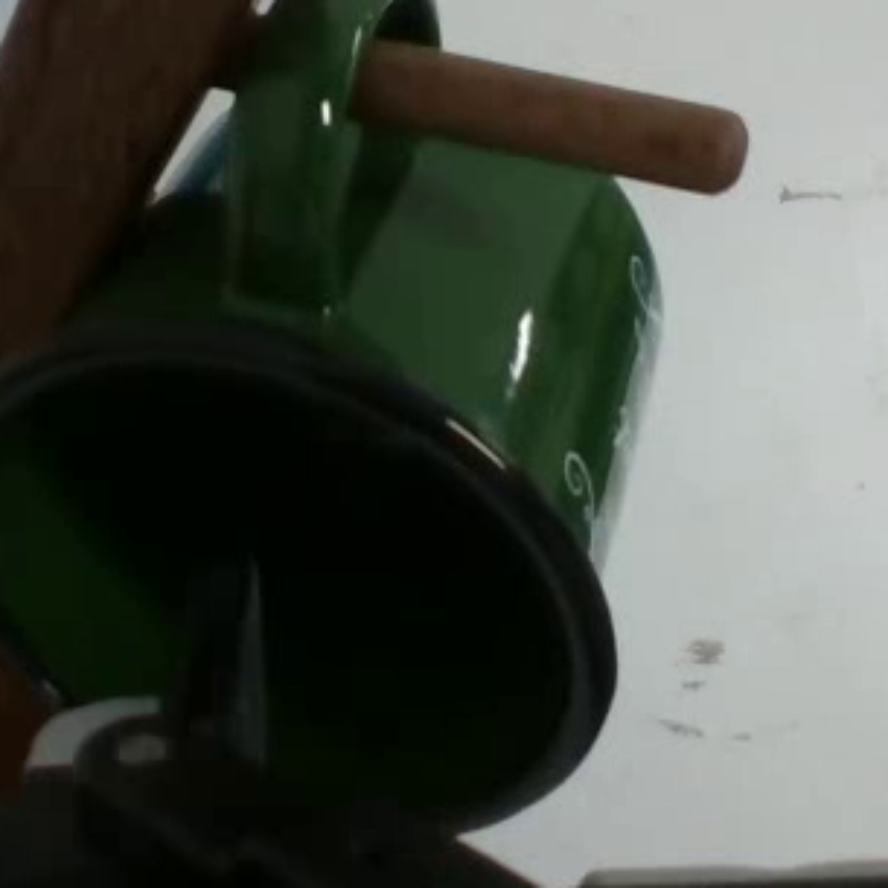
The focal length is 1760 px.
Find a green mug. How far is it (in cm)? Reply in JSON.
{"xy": [356, 371], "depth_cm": 20.1}
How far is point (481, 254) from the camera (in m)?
0.226
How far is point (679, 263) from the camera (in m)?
0.424
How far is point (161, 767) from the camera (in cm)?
13.2
